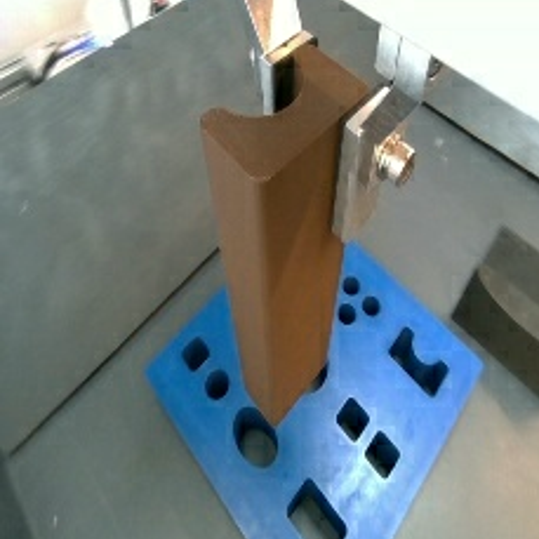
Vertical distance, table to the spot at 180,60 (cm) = 16
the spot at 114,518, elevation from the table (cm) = 0
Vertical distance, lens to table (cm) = 37
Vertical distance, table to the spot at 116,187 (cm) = 10
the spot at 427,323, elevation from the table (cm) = 5
